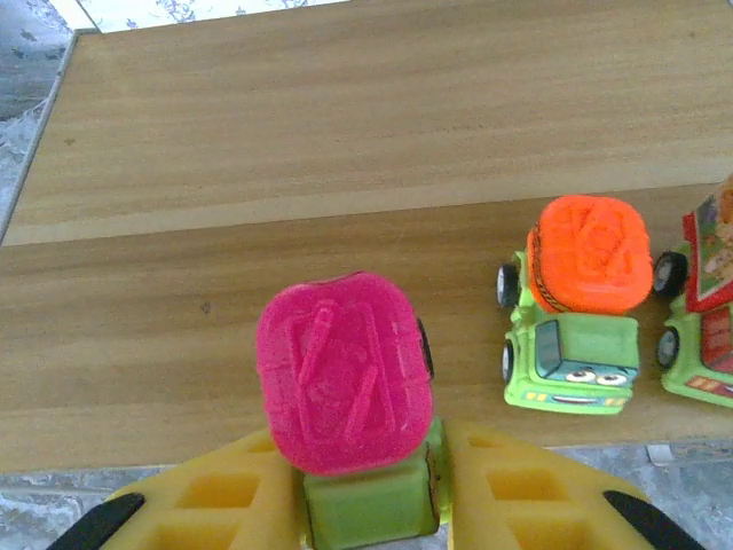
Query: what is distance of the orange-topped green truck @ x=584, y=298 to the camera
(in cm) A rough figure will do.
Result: About 10 cm from the camera.
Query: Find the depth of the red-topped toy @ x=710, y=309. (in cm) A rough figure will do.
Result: Estimated at 11 cm.
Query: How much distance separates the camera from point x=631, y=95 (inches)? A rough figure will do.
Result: I'd estimate 6 in.
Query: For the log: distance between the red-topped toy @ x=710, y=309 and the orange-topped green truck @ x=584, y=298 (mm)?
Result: Best guess: 35 mm.
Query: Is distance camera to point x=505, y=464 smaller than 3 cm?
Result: nope
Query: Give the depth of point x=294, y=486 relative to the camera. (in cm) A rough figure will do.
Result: It's about 7 cm away.
